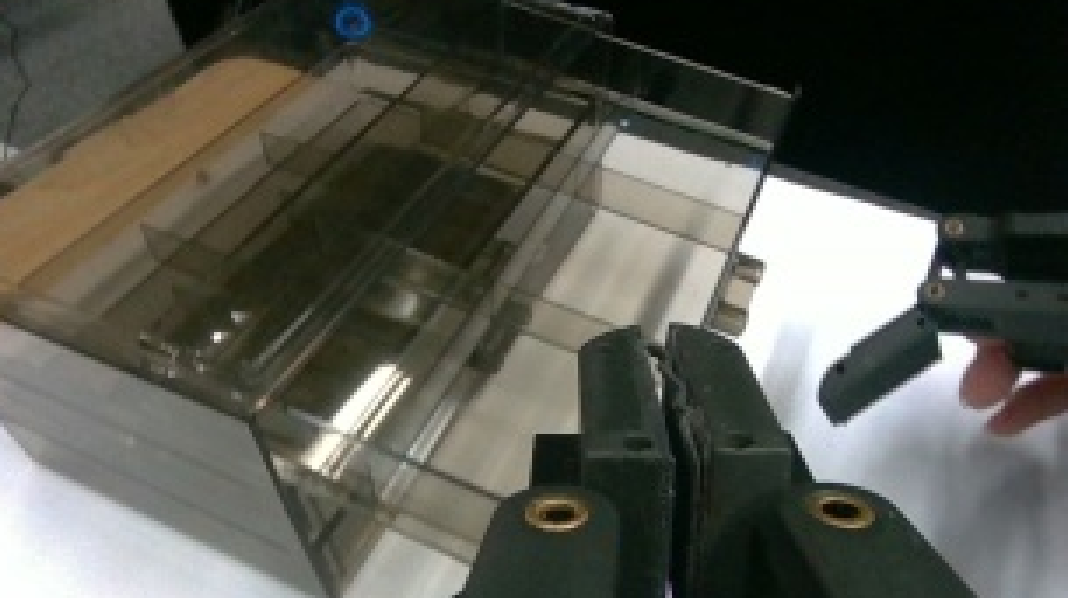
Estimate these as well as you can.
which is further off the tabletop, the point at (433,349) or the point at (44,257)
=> The point at (44,257)
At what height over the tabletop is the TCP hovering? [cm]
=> 15.9 cm
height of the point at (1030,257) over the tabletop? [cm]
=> 11.0 cm
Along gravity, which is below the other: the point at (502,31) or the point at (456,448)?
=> The point at (456,448)
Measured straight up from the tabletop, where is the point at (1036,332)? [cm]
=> 10.0 cm
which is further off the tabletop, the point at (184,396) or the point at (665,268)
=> The point at (184,396)
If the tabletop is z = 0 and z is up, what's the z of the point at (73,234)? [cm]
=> 6.9 cm
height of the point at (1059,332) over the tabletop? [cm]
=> 10.3 cm
